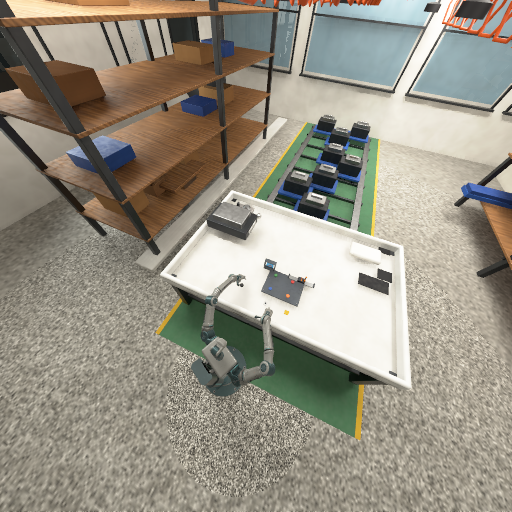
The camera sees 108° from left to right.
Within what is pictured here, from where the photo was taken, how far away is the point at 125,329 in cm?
253.2

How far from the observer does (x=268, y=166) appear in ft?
16.83

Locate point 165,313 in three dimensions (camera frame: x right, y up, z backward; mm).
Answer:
(-1322, -840, -2687)

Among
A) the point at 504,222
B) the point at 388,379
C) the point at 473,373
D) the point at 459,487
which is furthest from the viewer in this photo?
the point at 504,222

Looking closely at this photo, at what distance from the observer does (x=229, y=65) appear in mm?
3257

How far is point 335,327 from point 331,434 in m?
1.23

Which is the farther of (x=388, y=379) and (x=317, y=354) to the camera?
(x=317, y=354)

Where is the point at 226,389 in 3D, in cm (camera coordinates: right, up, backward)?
(-35.0, -158.6, -218.6)

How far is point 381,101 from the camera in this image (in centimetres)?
588.7

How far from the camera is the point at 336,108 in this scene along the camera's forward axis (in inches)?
253.82

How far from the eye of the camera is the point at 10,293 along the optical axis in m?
2.71

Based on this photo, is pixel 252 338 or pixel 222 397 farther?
pixel 252 338

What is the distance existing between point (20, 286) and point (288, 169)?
5.61 m

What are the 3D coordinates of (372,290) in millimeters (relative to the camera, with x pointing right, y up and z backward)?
(1414, -419, -2233)

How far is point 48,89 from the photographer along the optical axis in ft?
4.31

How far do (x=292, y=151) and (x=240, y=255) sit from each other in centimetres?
479.7

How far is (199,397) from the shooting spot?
2164 mm

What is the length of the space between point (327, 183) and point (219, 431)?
475.5 cm

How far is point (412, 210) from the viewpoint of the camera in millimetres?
4409

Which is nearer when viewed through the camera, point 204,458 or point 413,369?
point 204,458

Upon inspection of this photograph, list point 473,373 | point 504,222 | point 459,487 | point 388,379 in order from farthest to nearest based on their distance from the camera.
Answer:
point 504,222, point 473,373, point 459,487, point 388,379

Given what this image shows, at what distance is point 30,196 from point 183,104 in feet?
11.27

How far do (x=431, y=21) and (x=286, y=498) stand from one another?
946.7 cm
